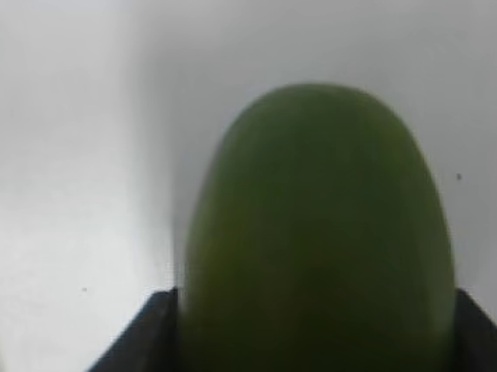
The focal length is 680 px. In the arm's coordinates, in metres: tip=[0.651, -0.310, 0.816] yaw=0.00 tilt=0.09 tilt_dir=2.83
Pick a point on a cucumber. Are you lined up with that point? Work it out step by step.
Cucumber: pixel (311, 301)
Where the gripper would land: (307, 336)
Offset right in the image ≈ 0.002 m
Offset up in the image ≈ 0.024 m
Image right, in the arm's axes = (cos(yaw), sin(yaw)) = (cos(0.00), sin(0.00)) = (1.000, 0.000)
Image up, in the arm's axes = (-sin(yaw), cos(yaw)) = (0.000, 1.000)
Move = offset right · image right + offset up · image up = 0.002 · (1.000, 0.000) + 0.024 · (0.000, 1.000) = (0.002, 0.024) m
New position = tip + move = (0.651, -0.310) + (0.002, 0.024) = (0.653, -0.286) m
Distance to move = √(0.002² + 0.024²) = 0.024 m
Lined up (within 0.02 m)? 0.024 ≥ 0.02, so no
